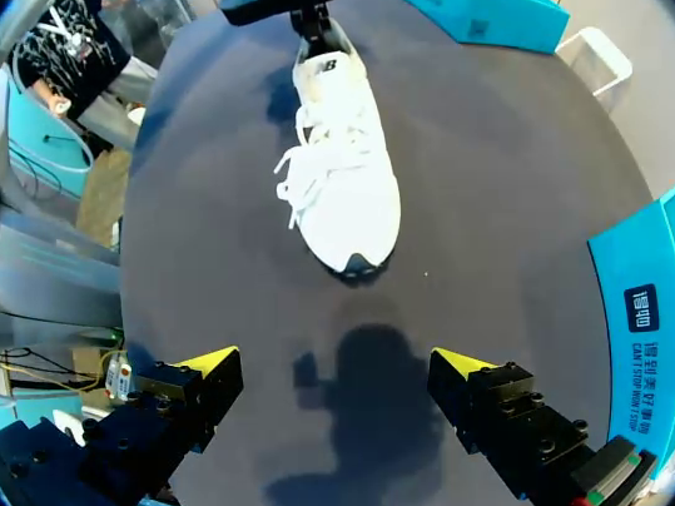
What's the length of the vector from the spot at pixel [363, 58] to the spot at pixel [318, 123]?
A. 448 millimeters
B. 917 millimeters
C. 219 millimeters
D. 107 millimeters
C.
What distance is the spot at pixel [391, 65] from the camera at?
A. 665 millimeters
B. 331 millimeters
B.
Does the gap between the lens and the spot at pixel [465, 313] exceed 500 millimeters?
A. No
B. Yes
A.
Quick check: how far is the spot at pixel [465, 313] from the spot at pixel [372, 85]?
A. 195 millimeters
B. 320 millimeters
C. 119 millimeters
B.
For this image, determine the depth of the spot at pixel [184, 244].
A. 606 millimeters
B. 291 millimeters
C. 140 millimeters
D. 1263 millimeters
B.
